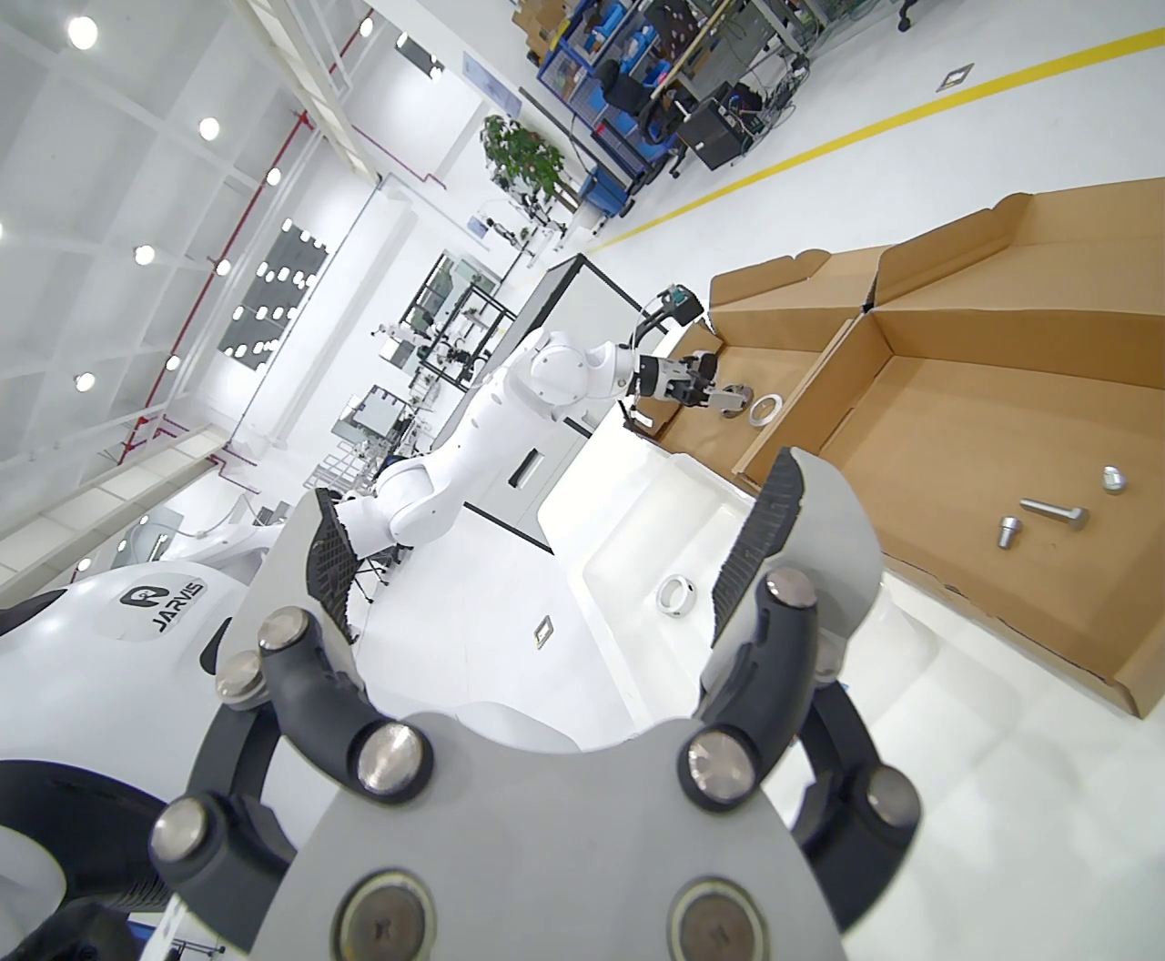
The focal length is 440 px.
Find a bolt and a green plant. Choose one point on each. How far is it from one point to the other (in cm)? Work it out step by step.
Bolt: at (1008, 525), depth ≈ 29.1 cm
Green plant: at (520, 155), depth ≈ 490.6 cm
Offset in the image plane ≈ 376.8 cm
Depth offset = 490.6 − 29.1 = 461.5 cm
Distance = √(offset in the image plane² + depth offset²) = √(376.8² + 461.5²) = 595.8 cm
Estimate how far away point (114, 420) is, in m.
4.630
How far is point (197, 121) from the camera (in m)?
3.480
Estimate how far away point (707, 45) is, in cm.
328.7
